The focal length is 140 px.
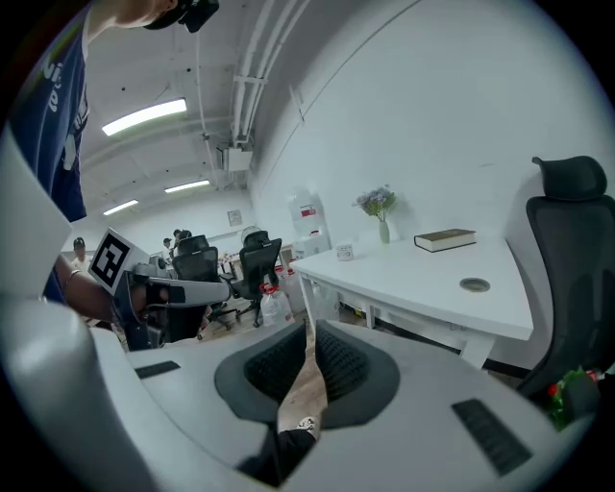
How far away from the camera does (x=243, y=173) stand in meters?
4.335

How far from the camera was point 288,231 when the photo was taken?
2573 millimetres

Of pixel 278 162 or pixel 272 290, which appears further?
pixel 278 162

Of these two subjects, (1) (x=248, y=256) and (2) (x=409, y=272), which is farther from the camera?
(1) (x=248, y=256)

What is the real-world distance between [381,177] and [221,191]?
5.469 metres

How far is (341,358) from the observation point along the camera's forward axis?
0.073 m

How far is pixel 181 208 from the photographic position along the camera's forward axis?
393.4 cm

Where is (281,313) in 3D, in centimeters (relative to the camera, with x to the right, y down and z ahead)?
(-26.4, 60.0, 123.0)

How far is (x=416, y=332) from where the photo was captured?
830mm

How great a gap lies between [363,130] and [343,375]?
1.208 meters

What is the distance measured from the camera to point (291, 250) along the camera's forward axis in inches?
96.62

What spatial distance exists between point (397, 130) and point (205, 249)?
204.0 cm

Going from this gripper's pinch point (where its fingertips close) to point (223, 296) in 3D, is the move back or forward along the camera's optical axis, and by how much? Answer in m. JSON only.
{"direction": "forward", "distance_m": 0.055}

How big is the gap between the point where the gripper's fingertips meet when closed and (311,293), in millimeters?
768

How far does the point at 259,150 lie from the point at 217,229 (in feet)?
10.095

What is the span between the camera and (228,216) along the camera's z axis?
4.748 m

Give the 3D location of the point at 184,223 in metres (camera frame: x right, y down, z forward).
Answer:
(-4.242, -0.807, 3.996)

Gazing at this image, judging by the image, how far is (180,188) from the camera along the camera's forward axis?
10.145 feet

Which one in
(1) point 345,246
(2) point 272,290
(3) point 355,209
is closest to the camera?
(1) point 345,246

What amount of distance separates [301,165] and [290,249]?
4.472 ft

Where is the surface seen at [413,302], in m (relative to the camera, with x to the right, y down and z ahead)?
(0.207, 0.110, 0.246)

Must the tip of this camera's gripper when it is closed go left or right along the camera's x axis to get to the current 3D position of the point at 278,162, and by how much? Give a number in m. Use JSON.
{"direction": "left", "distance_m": 0.537}

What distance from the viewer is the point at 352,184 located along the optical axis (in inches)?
41.96

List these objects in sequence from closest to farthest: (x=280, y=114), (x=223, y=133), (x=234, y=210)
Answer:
(x=280, y=114) < (x=223, y=133) < (x=234, y=210)

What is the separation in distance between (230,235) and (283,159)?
12.558ft

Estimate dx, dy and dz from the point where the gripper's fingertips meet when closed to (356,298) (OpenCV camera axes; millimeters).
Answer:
(148, 102, 310)

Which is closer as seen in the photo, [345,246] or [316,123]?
[345,246]
